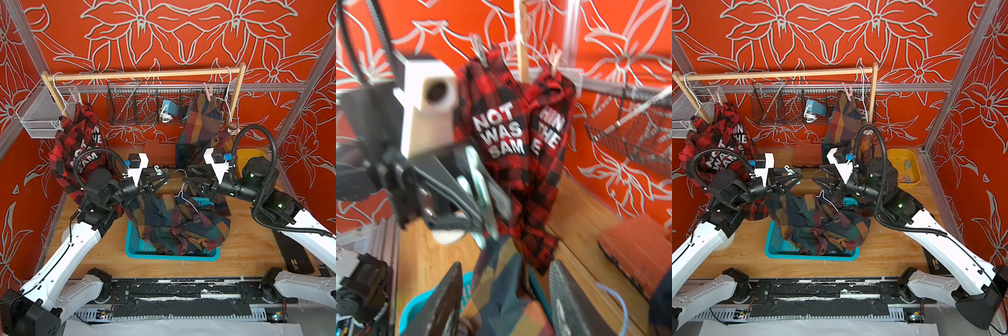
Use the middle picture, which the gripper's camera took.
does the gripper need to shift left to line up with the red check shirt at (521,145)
no
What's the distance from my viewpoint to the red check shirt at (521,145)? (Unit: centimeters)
about 49.7 cm
